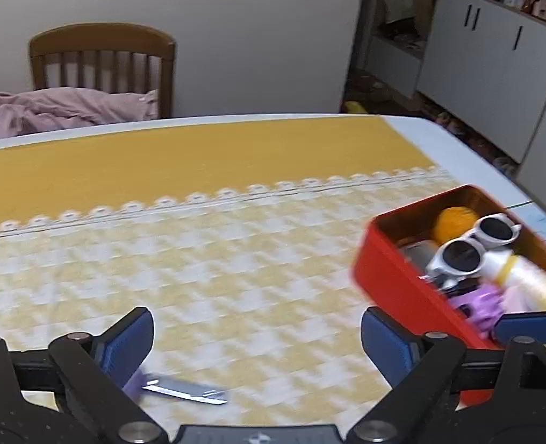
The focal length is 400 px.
**Question:** How much more distant from the viewpoint is the red tin @ 402,284 than the metal nail clipper @ 187,392? No need to be exact. Answer in a sentence.
**Answer:** The red tin @ 402,284 is more remote from the camera than the metal nail clipper @ 187,392 by 5 cm.

**Question:** Tell me whether the spot at pixel 245,122 is closer to the camera than the wooden chair @ 101,69.
**Answer:** Yes

**Question:** I wonder if the spot at pixel 66,276 is further away from the camera than the spot at pixel 52,92.
**Answer:** No

**Question:** Which lies at the greater depth: the spot at pixel 205,418 or the spot at pixel 103,185? Answer in a sentence.
**Answer:** Of the spot at pixel 205,418 and the spot at pixel 103,185, the more remote from the camera is the spot at pixel 103,185.

**Question:** The spot at pixel 232,257 or the spot at pixel 278,397: which one is nearer the camera? Answer in a sentence.
**Answer:** Weighing the spot at pixel 232,257 against the spot at pixel 278,397 for camera distance, the nearer is the spot at pixel 278,397.

